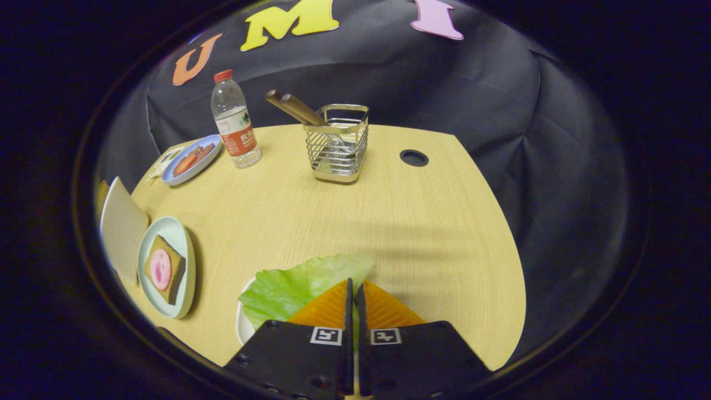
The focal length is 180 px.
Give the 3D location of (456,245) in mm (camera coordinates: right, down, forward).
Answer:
(125, 63, 204)

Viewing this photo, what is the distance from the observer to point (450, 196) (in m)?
0.261

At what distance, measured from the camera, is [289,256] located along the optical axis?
18.7 cm

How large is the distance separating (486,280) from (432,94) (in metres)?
0.577

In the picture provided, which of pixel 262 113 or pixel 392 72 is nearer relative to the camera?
pixel 392 72

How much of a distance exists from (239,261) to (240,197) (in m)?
0.129

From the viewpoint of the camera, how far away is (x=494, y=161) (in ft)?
1.714

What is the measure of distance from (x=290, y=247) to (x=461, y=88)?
2.147 feet

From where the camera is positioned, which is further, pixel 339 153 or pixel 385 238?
pixel 339 153

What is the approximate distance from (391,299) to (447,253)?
12.8cm

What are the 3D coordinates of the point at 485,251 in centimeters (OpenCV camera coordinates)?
(17.3, 7.7, 19.5)

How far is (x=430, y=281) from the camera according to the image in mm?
172

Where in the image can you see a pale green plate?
(186, 244)

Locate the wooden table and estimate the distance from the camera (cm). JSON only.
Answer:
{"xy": [389, 222], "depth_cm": 22.7}

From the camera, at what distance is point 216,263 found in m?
0.162

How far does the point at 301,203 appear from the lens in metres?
0.245

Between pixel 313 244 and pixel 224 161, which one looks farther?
pixel 224 161

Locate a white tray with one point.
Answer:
(243, 325)

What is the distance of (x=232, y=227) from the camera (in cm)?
20.5

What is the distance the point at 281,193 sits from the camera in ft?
0.845
